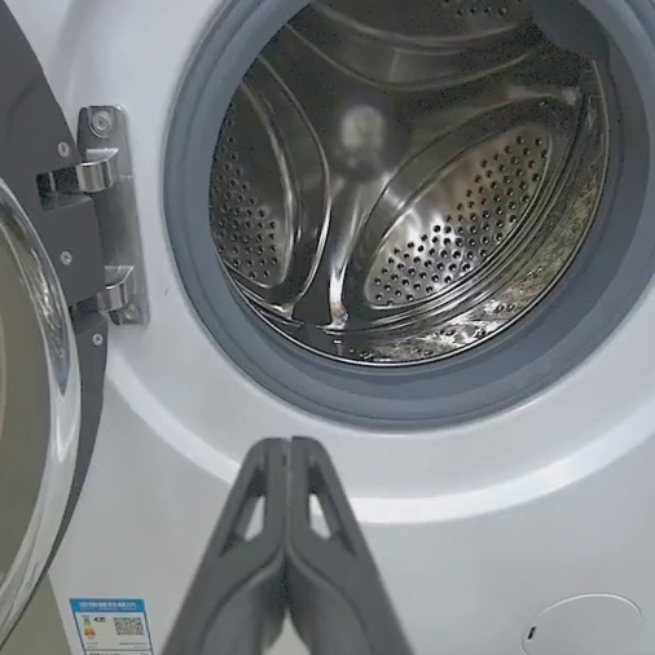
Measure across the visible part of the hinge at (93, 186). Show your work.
True size ≈ 12.6 cm
Edge pixels: (83, 108), (110, 318)
Apparent size = √((110 - 83)² + (318 - 108)²) = 212 px
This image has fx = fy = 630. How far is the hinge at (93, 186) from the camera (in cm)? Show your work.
Depth = focal length × true size / apparent size = 630 × 12.6 / 212 = 37.4 cm
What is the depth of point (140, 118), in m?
0.38
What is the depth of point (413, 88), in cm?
69.8
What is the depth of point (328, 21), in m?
0.64
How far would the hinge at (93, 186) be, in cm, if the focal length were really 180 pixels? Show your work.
Depth = focal length × true size / apparent size = 180 × 12.6 / 212 = 10.7 cm
